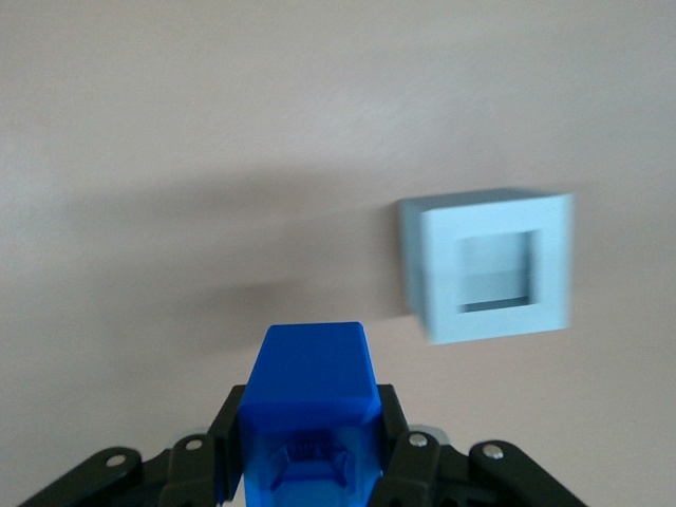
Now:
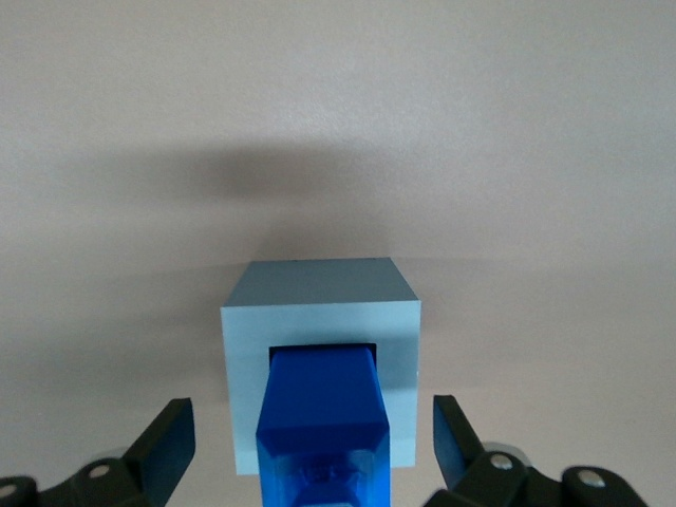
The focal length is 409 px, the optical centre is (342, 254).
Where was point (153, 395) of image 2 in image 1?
[328, 313]
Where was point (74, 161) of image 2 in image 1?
[265, 125]
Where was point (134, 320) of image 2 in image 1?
[313, 251]
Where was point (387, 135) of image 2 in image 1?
[505, 81]
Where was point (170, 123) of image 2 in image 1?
[338, 87]
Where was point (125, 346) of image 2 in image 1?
[305, 274]
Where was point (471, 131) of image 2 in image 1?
[570, 70]
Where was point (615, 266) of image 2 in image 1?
out of view
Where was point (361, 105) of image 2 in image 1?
[484, 58]
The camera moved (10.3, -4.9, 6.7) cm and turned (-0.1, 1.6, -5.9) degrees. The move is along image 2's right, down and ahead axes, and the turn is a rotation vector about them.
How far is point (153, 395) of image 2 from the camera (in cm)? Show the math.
In image 1: (328, 313)
Lens distortion: small
Without the rotation = (328, 313) rotated by (0.1, -1.6, 5.9) degrees = (311, 310)
Parallax in x = 311 - 153 = 158 px
Pixels from centre = 311 - 342 = -31 px
Depth = (focal length * move right - pixels from centre * move ahead) / parallax = (409 * 10.3 - (-31) * 6.7) / 158 = (4212.7 - (-207.7)) / 158 = 4420.4 / 158 = 28.0 cm
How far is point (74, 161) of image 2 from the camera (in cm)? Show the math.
In image 1: (265, 125)
Lens distortion: small
Without the rotation = (265, 125) rotated by (0.1, -1.6, 5.9) degrees = (267, 116)
Parallax in x = 267 - 74 = 193 px
Pixels from centre = 267 - 342 = -75 px
Depth = (focal length * move right - pixels from centre * move ahead) / parallax = (409 * 10.3 - (-75) * 6.7) / 193 = (4212.7 - (-502.5)) / 193 = 4715.2 / 193 = 24.4 cm
